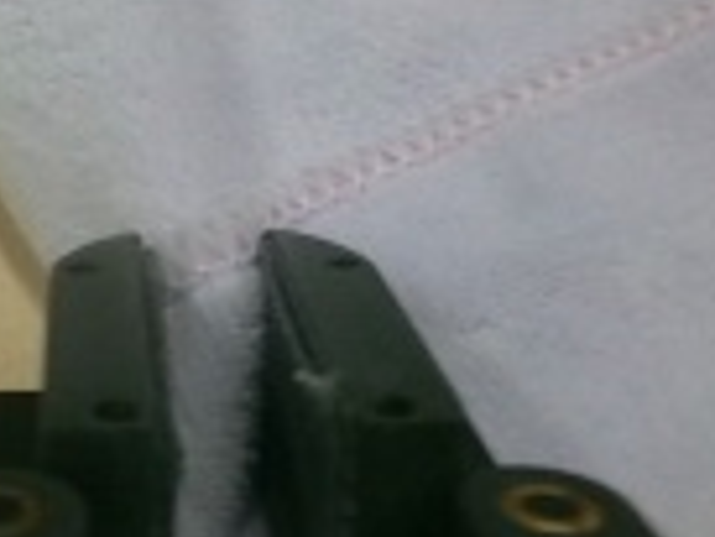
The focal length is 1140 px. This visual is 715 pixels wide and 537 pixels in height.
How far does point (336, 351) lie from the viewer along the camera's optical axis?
0.085 metres

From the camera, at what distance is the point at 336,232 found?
0.393 feet

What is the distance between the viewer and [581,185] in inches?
4.95

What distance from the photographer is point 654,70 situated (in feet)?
0.450

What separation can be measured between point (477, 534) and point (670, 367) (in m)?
0.045

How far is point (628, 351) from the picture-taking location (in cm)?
11.0

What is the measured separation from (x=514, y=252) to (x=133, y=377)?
5.0cm

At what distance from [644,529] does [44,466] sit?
0.121ft

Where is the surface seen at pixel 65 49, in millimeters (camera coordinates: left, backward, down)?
(34, -129, -26)

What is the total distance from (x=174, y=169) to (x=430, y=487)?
0.056 m

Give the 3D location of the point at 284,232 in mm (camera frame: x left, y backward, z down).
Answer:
(8, -114, -4)

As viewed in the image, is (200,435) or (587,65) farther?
(587,65)

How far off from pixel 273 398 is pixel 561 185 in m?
0.046

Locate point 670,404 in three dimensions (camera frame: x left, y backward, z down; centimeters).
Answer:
(-2.6, -10.7, 1.2)

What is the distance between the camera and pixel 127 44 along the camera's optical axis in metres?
0.132

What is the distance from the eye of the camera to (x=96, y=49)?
13.0 cm

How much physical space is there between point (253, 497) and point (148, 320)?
0.019 metres

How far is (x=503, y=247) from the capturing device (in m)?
0.119

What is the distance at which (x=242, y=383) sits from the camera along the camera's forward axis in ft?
0.342
